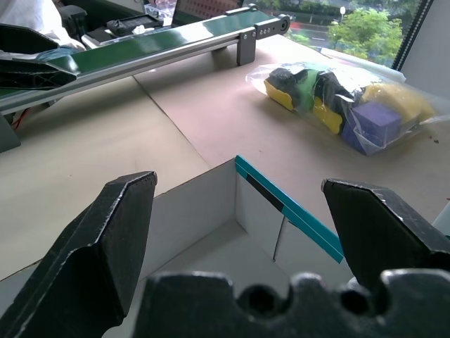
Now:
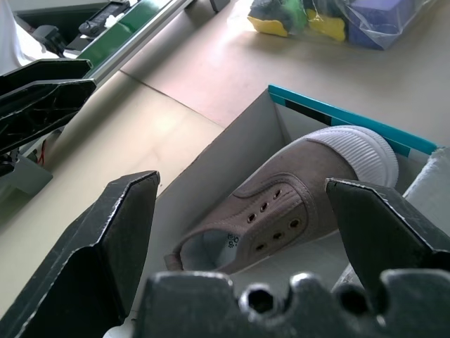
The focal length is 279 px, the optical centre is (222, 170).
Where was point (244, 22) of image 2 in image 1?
[259, 84]
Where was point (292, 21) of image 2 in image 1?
[300, 100]
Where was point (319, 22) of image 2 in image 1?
[322, 111]
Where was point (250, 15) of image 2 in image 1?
[267, 80]
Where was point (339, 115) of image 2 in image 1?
moved
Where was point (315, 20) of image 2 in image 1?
[319, 107]
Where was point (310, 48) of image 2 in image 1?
[307, 129]
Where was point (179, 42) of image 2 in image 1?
[196, 75]
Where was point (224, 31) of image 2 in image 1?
[239, 83]
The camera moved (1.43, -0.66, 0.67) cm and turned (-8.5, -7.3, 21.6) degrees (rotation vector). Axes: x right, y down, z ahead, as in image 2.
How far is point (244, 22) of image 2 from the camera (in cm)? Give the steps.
Match in image 1: (259, 84)
Lens distortion: small
Without the rotation = (259, 84) rotated by (8.5, 7.3, -21.6) degrees = (253, 20)
Shift in x = 253 - 244 = 9 px, too small to triangulate
Depth by eye ≈ 45.7 cm
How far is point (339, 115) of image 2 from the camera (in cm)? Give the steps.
Match in image 1: it moved, so can't triangulate
Depth by eye ≈ 18.9 cm
